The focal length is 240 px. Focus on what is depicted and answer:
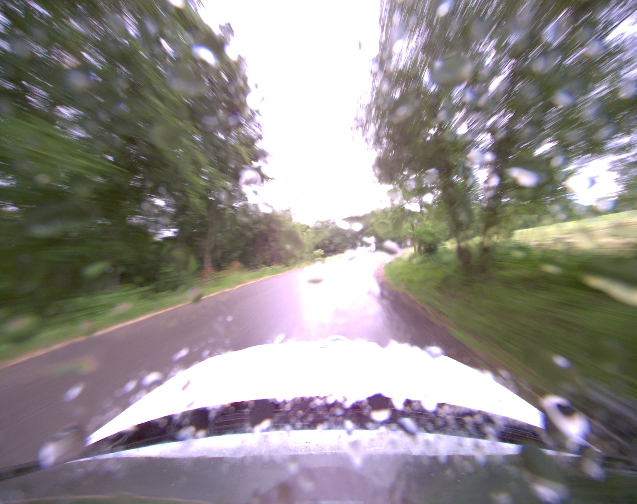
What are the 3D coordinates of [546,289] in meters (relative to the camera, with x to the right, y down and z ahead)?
(5.07, 0.88, 5.40)

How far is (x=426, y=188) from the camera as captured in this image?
1007cm

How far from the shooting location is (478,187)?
14458 mm

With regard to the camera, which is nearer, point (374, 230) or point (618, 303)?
point (618, 303)

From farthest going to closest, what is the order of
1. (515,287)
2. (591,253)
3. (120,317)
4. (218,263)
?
(218,263), (591,253), (515,287), (120,317)

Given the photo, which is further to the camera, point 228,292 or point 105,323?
point 228,292

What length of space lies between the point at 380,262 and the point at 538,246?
1426 cm

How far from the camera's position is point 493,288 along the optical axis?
598 centimetres

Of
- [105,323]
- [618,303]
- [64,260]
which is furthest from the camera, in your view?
[64,260]

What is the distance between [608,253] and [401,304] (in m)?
5.31

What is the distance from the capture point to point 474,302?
6.20 meters

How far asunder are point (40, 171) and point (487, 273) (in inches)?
489

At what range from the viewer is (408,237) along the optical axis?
61.7 metres

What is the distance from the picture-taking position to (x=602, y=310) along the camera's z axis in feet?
12.7

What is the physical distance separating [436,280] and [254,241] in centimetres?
2070

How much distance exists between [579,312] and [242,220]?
2365 cm

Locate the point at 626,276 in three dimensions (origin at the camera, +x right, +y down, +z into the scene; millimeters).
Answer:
(6507, 553, 5114)

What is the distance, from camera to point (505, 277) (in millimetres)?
7419

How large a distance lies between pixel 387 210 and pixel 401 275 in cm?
1032

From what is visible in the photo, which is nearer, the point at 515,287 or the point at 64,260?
the point at 515,287

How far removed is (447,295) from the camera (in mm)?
7366

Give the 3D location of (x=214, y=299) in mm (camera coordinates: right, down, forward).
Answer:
(-3414, 1525, 7509)

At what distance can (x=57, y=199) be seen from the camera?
496 inches
